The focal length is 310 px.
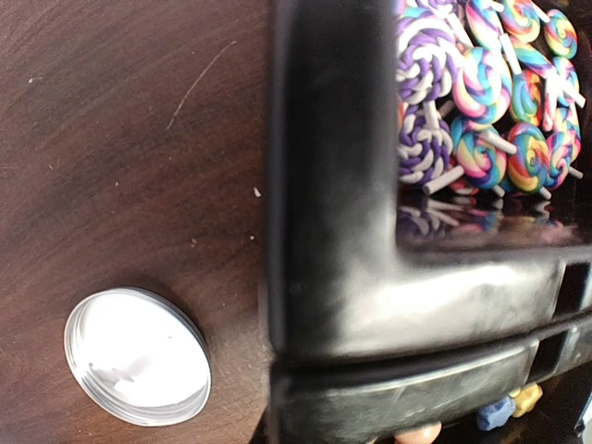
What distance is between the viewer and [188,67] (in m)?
0.131

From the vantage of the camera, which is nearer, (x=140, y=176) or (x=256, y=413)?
(x=140, y=176)

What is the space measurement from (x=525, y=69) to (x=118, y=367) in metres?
0.254

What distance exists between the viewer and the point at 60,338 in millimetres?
141

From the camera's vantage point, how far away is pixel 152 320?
0.483 feet

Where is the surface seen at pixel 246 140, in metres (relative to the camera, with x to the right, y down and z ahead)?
(-0.027, -0.043, 0.141)

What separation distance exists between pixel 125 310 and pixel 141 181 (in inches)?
2.72

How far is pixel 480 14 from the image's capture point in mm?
88

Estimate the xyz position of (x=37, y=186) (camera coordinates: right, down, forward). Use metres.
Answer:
(-0.147, -0.025, 0.127)

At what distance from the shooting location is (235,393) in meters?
0.161

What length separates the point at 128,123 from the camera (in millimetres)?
131

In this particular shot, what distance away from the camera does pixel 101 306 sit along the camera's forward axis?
14.3 cm

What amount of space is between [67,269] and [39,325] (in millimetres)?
49

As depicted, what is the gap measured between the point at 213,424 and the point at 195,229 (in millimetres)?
121

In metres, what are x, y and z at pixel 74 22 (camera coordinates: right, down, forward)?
(-0.129, -0.118, 0.115)

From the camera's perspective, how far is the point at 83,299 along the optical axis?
5.51 inches

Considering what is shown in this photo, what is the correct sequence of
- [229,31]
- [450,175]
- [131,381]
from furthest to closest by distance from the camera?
[131,381] > [229,31] > [450,175]

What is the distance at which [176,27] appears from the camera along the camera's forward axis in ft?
0.415

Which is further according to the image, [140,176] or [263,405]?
[263,405]

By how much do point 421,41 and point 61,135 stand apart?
0.571ft

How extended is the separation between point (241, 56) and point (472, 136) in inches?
4.36

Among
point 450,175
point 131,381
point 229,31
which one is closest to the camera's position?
point 450,175
